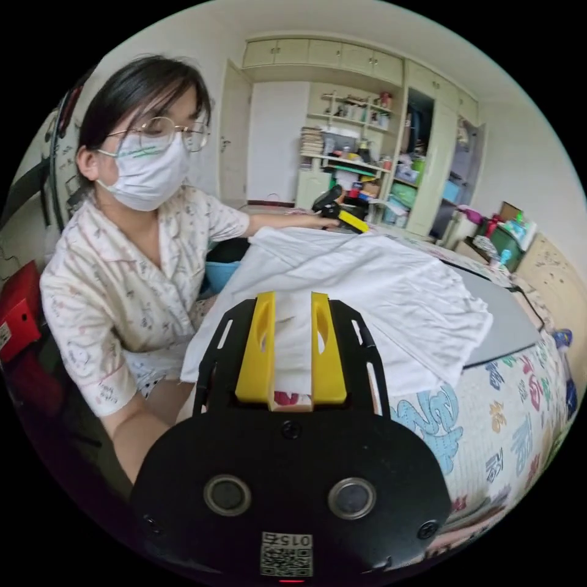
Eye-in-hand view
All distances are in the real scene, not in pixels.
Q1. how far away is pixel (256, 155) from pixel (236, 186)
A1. 86.5 centimeters

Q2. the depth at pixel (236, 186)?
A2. 296.3 centimeters

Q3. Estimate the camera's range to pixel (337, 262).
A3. 52.2 centimeters

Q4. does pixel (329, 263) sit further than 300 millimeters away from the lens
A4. yep

